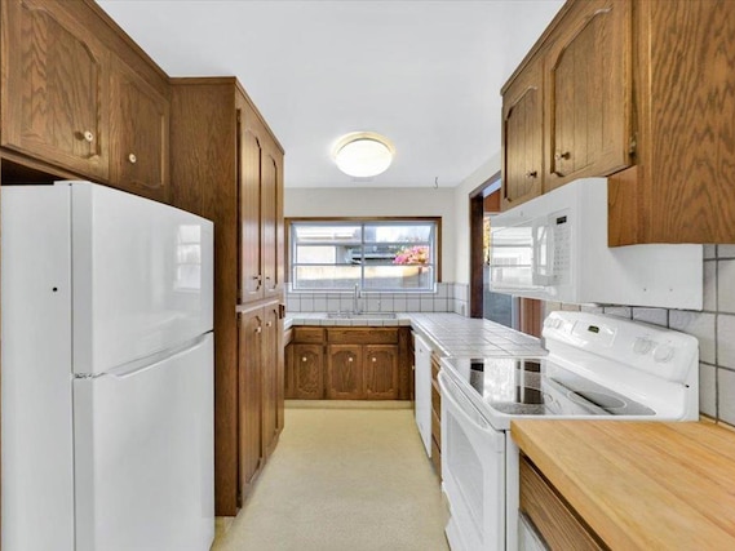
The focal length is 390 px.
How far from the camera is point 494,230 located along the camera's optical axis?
172 centimetres

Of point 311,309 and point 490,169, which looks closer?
point 490,169

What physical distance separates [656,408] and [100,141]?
1.95 meters

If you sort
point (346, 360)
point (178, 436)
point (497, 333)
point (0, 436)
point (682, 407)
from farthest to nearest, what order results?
point (346, 360) → point (497, 333) → point (178, 436) → point (682, 407) → point (0, 436)

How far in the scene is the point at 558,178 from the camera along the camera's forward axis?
4.42 feet

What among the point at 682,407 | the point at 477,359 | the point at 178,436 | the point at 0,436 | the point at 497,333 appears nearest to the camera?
the point at 0,436

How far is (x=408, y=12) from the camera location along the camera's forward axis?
144 centimetres

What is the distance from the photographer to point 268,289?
2418 millimetres

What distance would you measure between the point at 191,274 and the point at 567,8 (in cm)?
159

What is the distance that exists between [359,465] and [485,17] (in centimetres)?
252

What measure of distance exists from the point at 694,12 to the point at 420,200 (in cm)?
318

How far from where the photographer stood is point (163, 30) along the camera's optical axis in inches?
57.5

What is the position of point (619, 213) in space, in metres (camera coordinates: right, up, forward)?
(0.69, 0.17, 1.08)

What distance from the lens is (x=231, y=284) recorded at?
5.95ft

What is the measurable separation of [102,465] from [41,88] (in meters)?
1.04

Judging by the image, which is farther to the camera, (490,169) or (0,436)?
(490,169)

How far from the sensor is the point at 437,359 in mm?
2308

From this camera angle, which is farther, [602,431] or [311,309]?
[311,309]

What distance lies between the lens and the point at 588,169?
3.83ft

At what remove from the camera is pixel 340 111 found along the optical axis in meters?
2.29

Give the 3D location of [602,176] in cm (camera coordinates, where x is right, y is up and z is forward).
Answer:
(66, 28, 111)

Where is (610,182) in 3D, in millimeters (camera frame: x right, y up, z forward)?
(674, 258, 1095)

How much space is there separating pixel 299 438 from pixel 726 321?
2.63 metres
